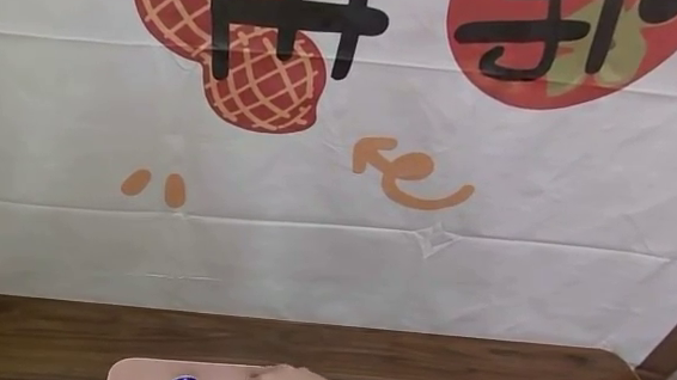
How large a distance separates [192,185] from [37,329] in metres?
0.28

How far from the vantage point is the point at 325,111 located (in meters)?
0.60

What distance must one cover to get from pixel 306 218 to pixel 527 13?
0.30 meters

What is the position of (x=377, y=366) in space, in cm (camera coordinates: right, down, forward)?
(4.9, 24.6, 71.0)

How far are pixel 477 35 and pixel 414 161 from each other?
0.473 ft

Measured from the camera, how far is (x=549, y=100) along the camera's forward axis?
63.9 centimetres

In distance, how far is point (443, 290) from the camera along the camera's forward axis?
75.6 centimetres

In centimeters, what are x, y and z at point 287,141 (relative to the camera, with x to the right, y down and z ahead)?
(-5.4, -5.4, 60.8)

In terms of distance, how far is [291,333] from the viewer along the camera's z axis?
725 mm

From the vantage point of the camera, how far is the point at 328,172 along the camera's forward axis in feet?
2.11

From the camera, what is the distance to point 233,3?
51.7 centimetres

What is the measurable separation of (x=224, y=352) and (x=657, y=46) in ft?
1.82

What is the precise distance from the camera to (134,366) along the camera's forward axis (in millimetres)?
577

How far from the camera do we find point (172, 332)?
681 mm

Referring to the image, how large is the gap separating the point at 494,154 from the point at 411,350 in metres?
0.30

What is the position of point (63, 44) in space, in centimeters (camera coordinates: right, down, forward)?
(-24.0, -14.1, 49.8)

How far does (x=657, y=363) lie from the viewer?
87.2 centimetres
